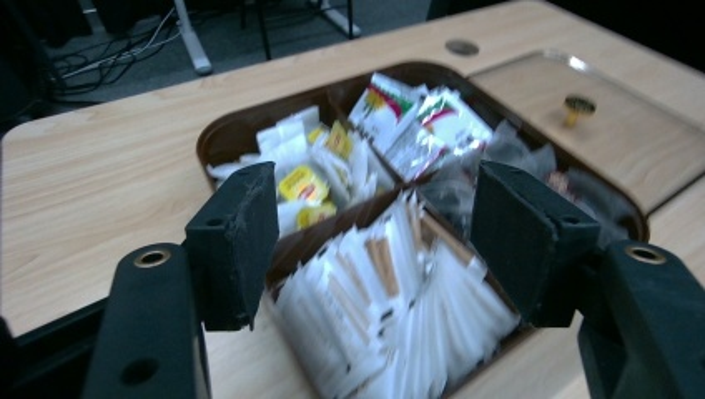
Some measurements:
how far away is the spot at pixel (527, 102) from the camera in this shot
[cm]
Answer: 43.1 cm
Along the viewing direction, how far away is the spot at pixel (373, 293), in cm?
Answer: 22.6 cm
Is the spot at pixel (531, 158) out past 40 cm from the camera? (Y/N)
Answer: N
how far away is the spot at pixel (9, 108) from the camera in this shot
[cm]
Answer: 130.1 cm
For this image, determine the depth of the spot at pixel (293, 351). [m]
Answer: 0.216 m
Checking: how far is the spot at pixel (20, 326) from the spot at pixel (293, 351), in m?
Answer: 0.188 m
